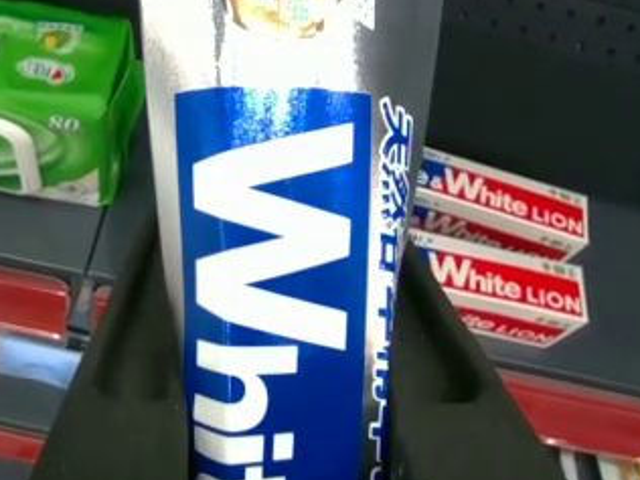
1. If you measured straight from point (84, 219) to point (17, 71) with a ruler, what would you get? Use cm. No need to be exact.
11
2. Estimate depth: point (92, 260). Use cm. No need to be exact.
37
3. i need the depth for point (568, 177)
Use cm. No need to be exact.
52
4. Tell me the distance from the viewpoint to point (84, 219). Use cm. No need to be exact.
38
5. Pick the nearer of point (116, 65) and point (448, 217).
point (116, 65)
